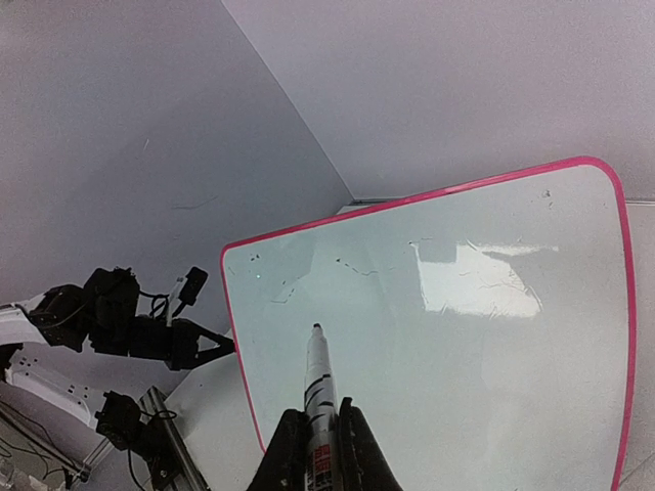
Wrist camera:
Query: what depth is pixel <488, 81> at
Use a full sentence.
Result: The z-distance from the camera to pixel <488, 81> is 19.6 inches.
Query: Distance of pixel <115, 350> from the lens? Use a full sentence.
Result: Pixel <115, 350> lies at roughly 15.8 inches from the camera.
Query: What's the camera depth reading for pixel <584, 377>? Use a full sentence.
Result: Pixel <584, 377> lies at roughly 7.3 inches from the camera.
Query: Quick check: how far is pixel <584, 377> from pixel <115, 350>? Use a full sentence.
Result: The vector from pixel <584, 377> to pixel <115, 350> has a length of 20.0 inches.
